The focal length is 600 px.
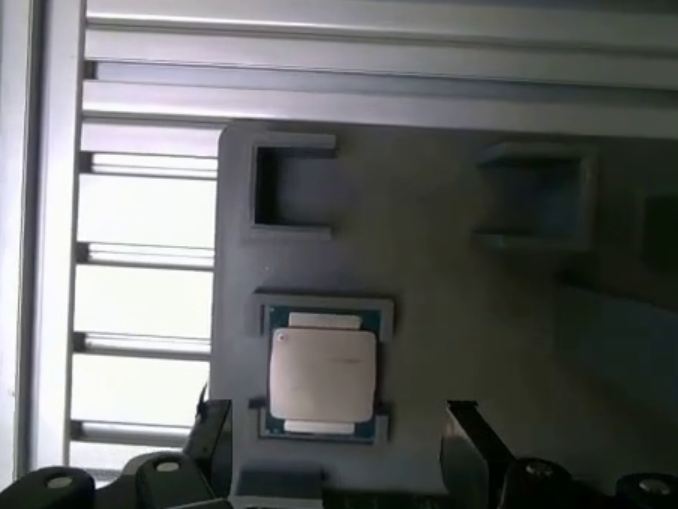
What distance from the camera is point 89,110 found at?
24.7cm

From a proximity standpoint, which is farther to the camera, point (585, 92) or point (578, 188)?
point (585, 92)

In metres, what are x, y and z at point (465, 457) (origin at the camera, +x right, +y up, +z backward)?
(0.027, -0.044, -0.131)

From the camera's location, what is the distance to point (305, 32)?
25.1cm

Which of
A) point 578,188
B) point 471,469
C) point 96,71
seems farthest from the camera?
point 96,71

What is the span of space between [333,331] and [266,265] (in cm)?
4.0

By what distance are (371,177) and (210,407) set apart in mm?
135

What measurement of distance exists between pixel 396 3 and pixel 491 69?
0.049 metres

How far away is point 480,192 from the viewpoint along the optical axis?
25.4 centimetres

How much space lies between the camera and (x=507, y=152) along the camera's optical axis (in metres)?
0.218

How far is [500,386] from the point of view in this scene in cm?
26.0

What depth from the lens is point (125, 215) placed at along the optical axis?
251 millimetres

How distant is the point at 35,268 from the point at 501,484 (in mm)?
216

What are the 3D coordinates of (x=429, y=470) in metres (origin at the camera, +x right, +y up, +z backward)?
(0.039, -0.093, -0.261)

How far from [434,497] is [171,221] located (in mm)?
164

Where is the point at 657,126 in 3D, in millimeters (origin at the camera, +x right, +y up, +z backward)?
(136, 55, -261)

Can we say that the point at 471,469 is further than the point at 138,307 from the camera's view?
No

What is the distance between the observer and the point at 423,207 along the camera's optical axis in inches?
9.94

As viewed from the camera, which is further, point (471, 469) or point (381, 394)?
point (381, 394)

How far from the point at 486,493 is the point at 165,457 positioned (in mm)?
63

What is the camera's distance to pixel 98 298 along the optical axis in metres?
0.253

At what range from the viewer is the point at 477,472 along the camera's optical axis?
0.406 ft

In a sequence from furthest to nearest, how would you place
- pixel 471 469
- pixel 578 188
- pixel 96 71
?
pixel 96 71, pixel 578 188, pixel 471 469
